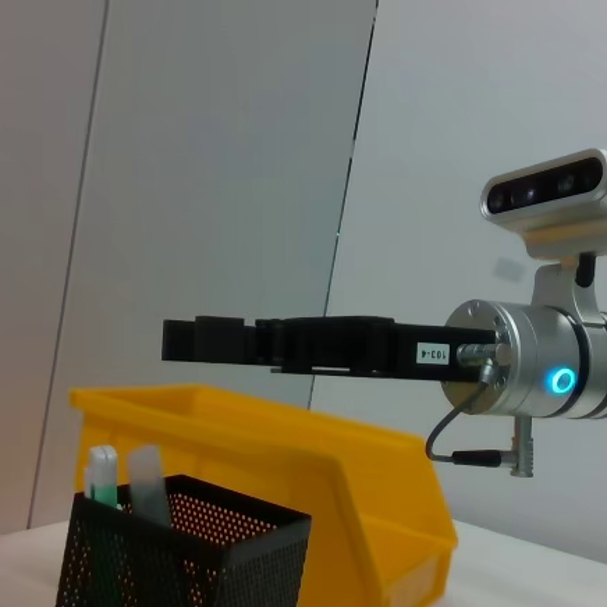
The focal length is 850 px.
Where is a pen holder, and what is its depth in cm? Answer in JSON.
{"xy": [196, 592], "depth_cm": 30.7}
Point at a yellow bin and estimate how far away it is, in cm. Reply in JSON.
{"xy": [383, 535], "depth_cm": 56.4}
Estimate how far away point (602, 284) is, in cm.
85.2
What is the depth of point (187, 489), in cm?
39.3
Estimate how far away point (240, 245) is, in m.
0.81
